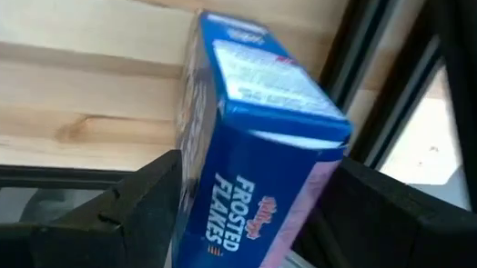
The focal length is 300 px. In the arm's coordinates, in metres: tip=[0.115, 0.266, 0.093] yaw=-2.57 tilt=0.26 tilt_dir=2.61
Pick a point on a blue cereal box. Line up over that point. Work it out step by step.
Blue cereal box: at (265, 129)
Spot straight below the gripper: (253, 160)
Gap right in the image ≈ -0.002 m
Gap up in the image ≈ 0.030 m
Image right, in the arm's axes = (cos(yaw), sin(yaw)) = (cos(-2.57), sin(-2.57)) = (-0.841, -0.541)
Image up, in the arm's axes = (-sin(yaw), cos(yaw)) = (0.541, -0.841)
Move = gap right × image right + gap up × image up = -0.002 × (-0.841, -0.541) + 0.030 × (0.541, -0.841) = (0.018, -0.024) m
New position = tip + move = (0.115, 0.266) + (0.018, -0.024) = (0.133, 0.242) m
Distance to move = √(0.018² + (-0.024)²) = 0.030 m
Lined up before the move (within 0.02 m)? 0.030 ≥ 0.02, so no
